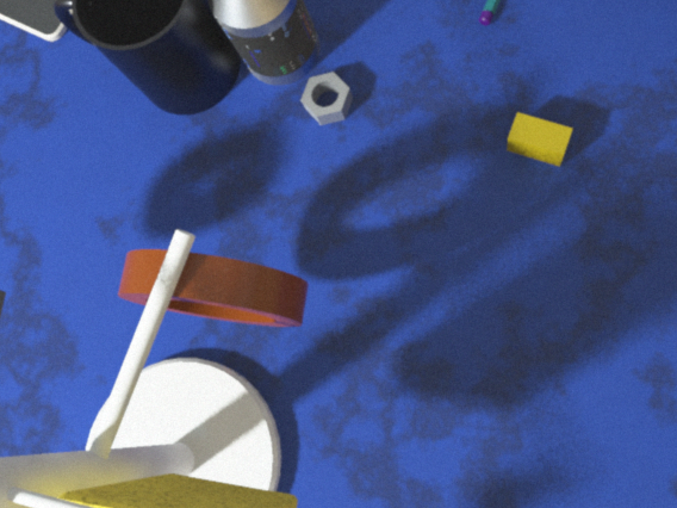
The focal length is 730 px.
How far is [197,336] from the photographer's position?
0.53 m

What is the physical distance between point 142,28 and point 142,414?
292 mm

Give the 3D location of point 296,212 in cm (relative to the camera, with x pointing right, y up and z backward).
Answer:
(-3.1, 3.0, -53.7)

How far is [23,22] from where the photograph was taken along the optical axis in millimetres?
609

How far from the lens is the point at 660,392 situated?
467mm

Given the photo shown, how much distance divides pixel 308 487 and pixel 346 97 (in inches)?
10.76

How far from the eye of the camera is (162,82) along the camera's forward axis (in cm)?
51.6

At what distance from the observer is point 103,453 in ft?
1.26

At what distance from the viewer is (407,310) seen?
0.51 metres

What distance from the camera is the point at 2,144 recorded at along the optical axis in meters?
0.59

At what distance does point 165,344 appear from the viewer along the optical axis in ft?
1.75

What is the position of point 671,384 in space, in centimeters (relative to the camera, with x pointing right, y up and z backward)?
(21.2, -8.3, -46.6)

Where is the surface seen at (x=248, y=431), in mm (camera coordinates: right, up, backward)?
(-60, -118, -495)

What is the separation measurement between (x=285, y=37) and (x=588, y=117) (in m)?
0.22

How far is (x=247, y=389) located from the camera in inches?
19.76
